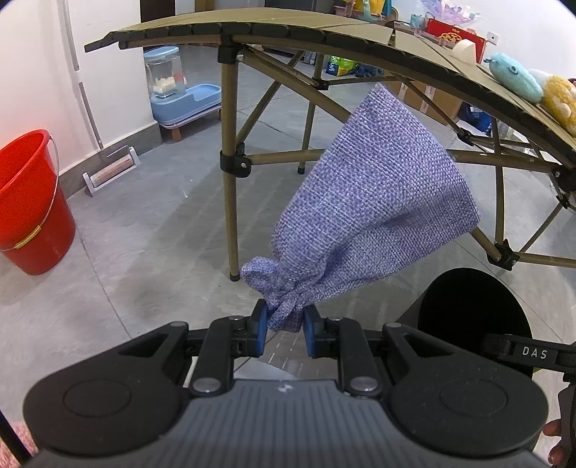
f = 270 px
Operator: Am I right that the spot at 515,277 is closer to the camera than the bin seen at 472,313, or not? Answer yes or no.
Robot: No
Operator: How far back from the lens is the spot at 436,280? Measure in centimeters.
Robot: 29.3 cm
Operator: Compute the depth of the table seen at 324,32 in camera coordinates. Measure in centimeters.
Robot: 15.1 cm
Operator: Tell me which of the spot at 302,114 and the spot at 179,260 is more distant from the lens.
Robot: The spot at 302,114
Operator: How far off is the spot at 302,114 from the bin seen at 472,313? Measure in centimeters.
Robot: 105.5 cm
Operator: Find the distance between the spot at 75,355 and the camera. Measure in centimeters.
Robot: 41.2 cm
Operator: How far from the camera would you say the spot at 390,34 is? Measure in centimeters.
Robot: 27.2 cm
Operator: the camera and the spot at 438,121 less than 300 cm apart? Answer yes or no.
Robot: Yes
